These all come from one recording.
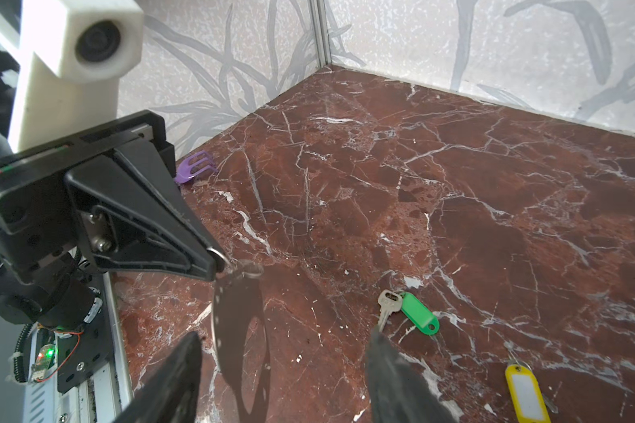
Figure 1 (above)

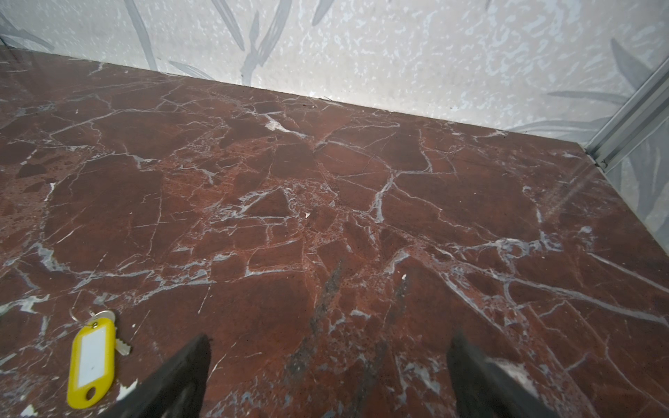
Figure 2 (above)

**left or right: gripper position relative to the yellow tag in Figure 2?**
Right

